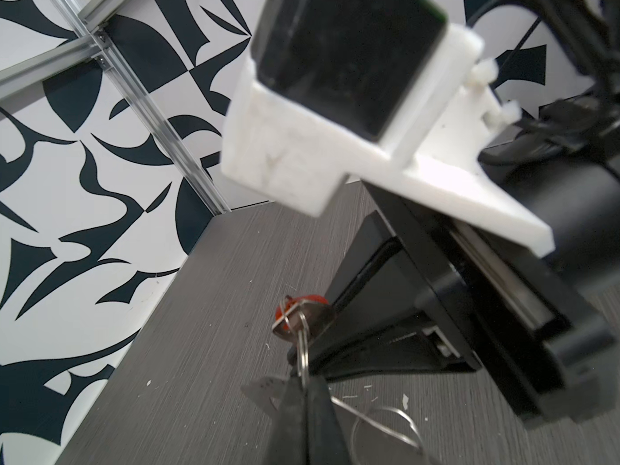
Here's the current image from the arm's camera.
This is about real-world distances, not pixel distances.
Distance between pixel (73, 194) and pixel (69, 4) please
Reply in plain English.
I'd say 13.6 inches.
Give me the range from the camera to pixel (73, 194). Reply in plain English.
It's about 20.9 inches away.
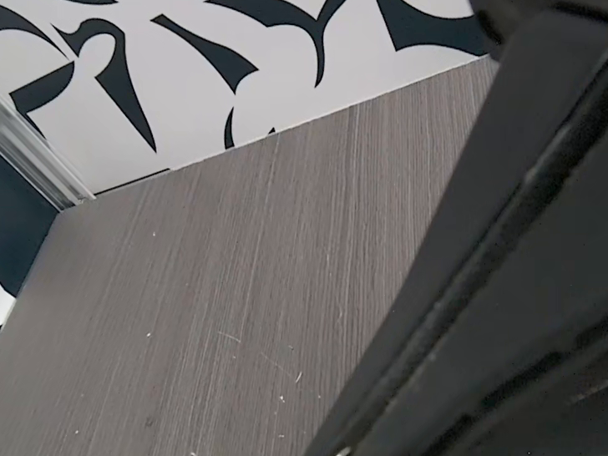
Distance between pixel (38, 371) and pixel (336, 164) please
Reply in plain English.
I'd say 13.5 inches.
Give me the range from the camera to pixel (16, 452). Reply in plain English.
It's about 18.6 inches away.
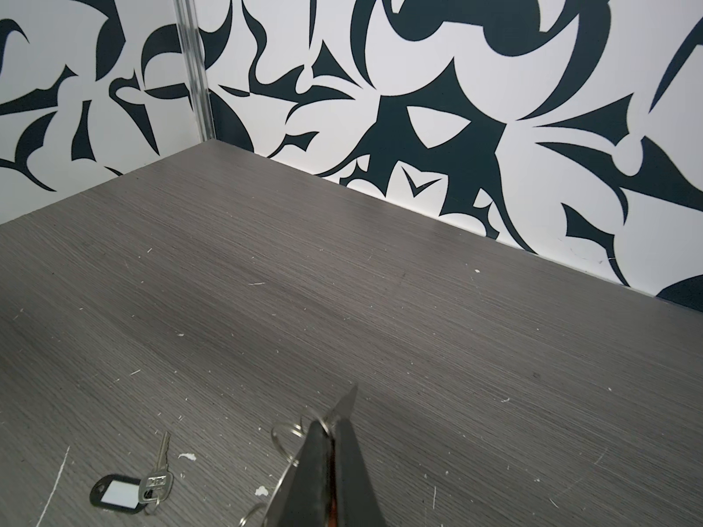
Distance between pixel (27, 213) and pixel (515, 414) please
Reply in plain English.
I'd say 33.8 inches.
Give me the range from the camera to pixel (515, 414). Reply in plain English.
It's about 13.0 inches away.
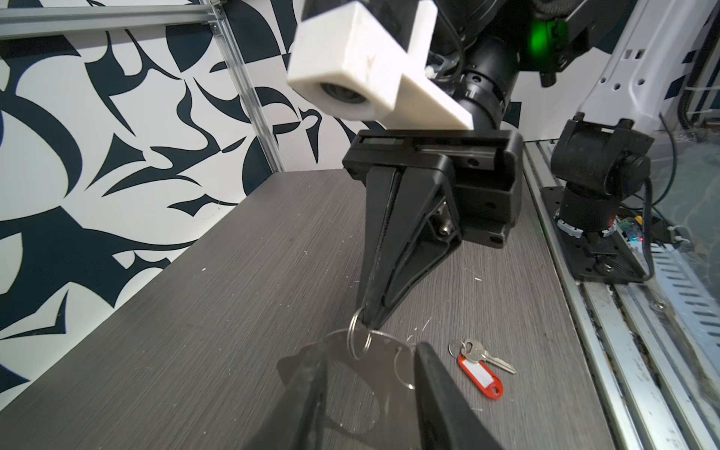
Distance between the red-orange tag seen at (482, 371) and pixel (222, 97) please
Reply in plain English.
I'd say 32.3 inches.
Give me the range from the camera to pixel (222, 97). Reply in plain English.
It's about 27.4 inches away.
